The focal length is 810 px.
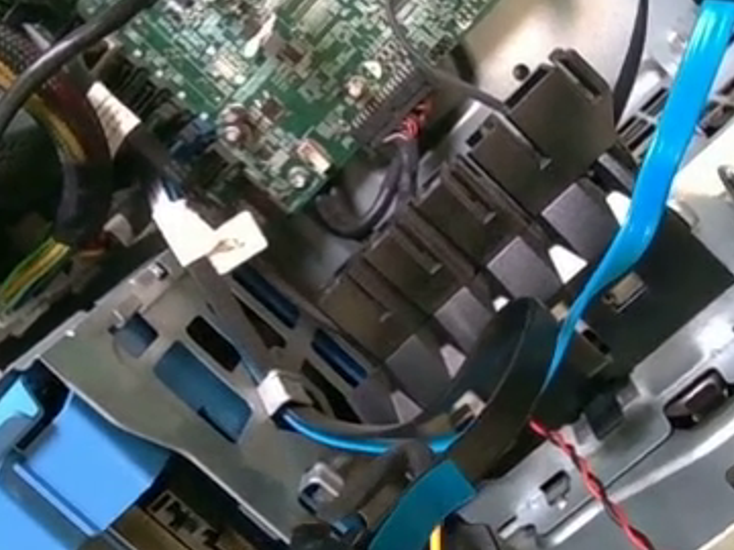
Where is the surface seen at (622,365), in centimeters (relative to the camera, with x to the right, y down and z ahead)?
(6.9, 2.5, 22.2)

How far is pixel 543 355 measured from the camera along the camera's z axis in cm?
16.3

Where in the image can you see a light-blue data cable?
(661, 135)

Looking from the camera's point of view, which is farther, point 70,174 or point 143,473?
point 70,174

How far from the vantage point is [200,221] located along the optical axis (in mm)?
248

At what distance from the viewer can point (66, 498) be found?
184 mm

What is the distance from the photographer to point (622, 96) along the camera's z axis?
0.26 meters

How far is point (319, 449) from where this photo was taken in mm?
234

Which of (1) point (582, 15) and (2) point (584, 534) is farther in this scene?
(1) point (582, 15)

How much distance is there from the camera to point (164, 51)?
289mm

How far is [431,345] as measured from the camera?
0.23 meters

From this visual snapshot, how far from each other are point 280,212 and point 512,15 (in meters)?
0.11

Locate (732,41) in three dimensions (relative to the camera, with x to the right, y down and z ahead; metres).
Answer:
(0.117, -0.075, 0.258)

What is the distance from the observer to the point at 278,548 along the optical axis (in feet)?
0.64

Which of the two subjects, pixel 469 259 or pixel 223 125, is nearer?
pixel 469 259

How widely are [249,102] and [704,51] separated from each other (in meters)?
0.17

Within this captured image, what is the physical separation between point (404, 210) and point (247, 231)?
5.1 cm

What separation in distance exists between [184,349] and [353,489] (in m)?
0.06
